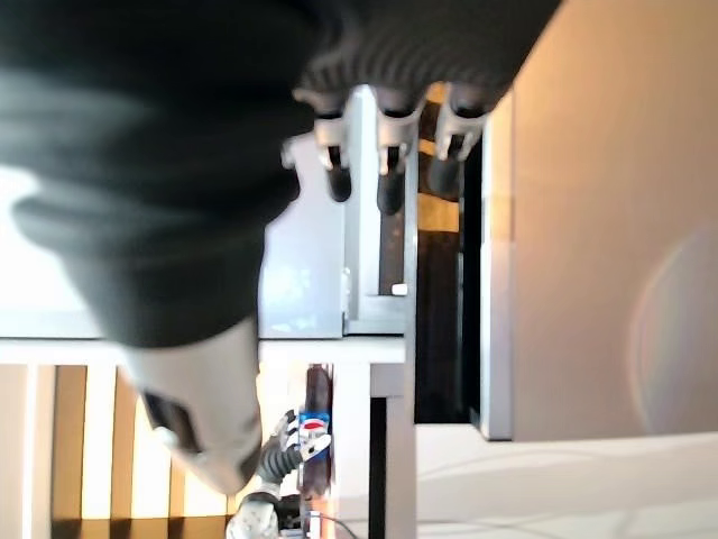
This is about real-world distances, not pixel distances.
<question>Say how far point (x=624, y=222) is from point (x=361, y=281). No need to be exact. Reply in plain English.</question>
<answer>Close to 42 cm.</answer>
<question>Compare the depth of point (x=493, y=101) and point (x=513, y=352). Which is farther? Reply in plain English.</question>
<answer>Point (x=513, y=352) is further.</answer>
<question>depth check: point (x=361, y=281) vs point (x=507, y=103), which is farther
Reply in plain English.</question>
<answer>Point (x=361, y=281) is deeper.</answer>
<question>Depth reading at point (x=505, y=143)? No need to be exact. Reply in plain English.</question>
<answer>Depth: 17 cm.</answer>
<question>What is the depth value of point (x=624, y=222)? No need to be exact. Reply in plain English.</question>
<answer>Looks like 18 cm.</answer>
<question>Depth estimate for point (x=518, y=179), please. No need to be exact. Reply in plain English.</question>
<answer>The depth is 17 cm.</answer>
